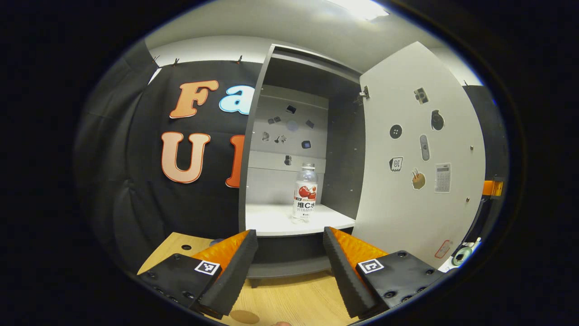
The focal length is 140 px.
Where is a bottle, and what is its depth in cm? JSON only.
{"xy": [306, 180], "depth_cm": 39.5}
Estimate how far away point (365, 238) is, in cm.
32.4
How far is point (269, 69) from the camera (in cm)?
44.1
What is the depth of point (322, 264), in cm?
37.9
